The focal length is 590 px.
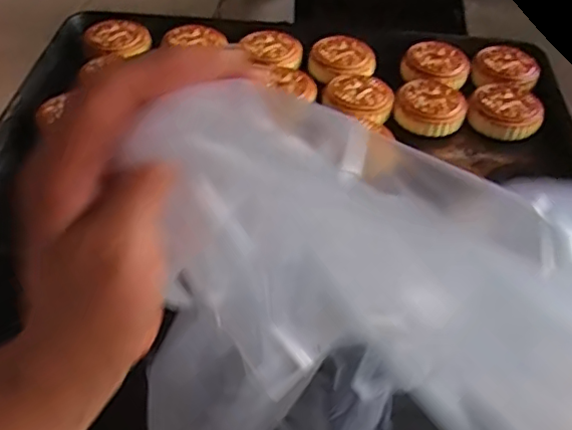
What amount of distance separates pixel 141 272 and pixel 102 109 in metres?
0.059

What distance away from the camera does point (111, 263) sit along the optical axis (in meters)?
0.203

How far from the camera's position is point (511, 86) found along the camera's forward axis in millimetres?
677

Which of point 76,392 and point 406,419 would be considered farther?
point 406,419

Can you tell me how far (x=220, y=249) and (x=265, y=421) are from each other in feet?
0.701

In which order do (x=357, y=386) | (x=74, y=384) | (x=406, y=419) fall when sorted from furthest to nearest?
(x=406, y=419)
(x=357, y=386)
(x=74, y=384)

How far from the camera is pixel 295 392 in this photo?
15.40 inches

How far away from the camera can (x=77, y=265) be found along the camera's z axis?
0.680 ft

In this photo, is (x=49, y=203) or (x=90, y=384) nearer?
(x=49, y=203)

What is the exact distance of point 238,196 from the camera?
228 millimetres

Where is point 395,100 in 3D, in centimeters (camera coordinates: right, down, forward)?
(12.3, -12.8, 65.5)

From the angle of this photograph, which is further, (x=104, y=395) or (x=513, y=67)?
(x=513, y=67)

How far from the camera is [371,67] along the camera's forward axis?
2.302ft

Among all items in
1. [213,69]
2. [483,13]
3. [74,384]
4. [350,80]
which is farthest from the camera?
[483,13]

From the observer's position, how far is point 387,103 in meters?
0.653

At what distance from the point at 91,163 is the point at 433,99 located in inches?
20.24

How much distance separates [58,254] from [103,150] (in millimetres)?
42

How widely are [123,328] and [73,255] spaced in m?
0.033

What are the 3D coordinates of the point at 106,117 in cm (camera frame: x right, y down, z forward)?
(-6.1, -3.3, 20.0)

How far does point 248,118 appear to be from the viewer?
21.5 centimetres

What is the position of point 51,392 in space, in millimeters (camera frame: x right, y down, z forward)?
(-92, 70, 230)

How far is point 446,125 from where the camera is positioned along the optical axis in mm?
645

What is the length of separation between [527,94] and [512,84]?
0.025 metres
